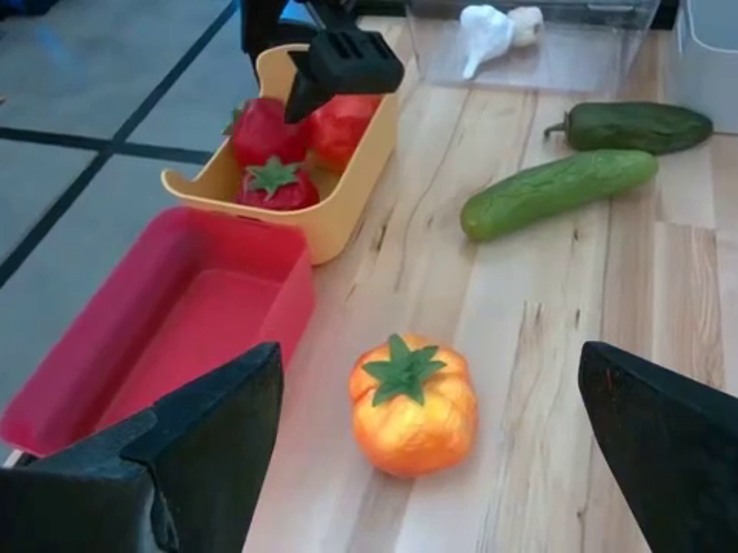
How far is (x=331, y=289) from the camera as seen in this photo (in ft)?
1.294

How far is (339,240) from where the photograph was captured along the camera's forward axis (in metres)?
0.390

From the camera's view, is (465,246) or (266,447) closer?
(266,447)

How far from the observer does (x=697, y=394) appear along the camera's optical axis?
0.250 feet

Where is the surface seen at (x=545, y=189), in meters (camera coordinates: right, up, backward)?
(0.135, 0.067, -0.378)

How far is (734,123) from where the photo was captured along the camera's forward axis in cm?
42.2

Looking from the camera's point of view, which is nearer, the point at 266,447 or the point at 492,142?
the point at 266,447

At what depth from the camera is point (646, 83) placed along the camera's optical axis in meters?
0.489

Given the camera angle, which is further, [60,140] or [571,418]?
[60,140]

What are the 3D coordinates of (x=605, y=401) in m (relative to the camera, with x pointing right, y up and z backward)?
(0.045, -0.024, -0.094)

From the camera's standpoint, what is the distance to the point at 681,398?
7.5 cm

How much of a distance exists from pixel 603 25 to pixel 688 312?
38.2cm

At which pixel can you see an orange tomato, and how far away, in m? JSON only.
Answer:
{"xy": [412, 407], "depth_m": 0.260}

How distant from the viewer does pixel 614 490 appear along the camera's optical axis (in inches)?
11.00

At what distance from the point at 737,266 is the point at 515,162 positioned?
0.194 metres

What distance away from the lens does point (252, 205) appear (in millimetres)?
380

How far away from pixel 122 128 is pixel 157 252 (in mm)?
1974

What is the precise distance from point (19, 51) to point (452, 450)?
3241mm
